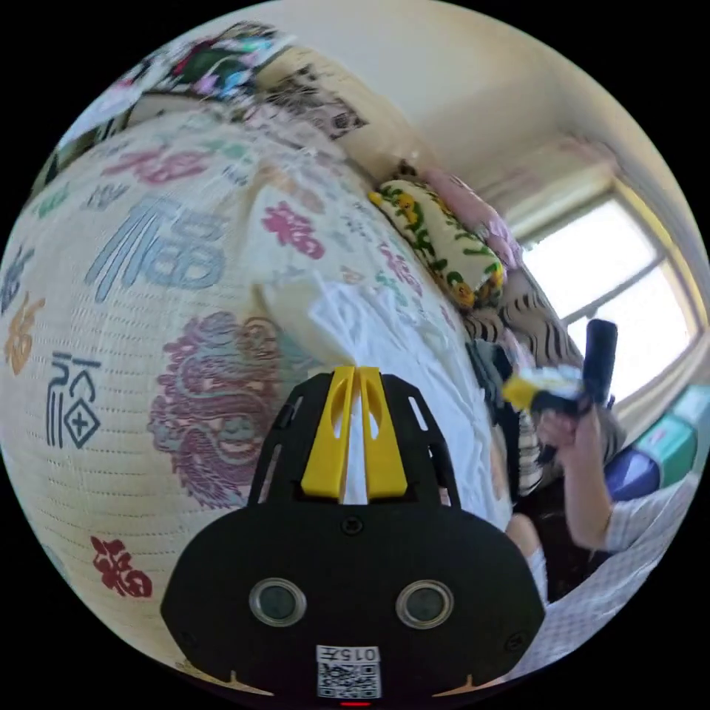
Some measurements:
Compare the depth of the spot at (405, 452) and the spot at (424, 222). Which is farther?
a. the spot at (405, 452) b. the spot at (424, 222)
b
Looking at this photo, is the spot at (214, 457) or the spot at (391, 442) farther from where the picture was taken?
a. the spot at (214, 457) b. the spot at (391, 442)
a
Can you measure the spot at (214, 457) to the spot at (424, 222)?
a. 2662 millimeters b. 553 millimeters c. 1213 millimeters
c
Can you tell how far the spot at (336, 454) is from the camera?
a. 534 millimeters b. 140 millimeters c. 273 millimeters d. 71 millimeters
d
